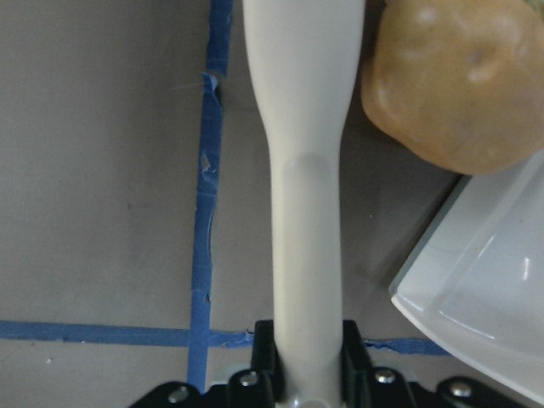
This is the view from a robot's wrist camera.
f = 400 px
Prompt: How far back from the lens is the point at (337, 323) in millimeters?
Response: The depth is 134 mm.

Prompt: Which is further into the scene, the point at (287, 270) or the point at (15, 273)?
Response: I think the point at (15, 273).

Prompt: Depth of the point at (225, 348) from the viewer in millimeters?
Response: The camera is 213 mm from the point at (225, 348).

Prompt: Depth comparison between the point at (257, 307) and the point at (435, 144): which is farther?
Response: The point at (257, 307), it's more distant.

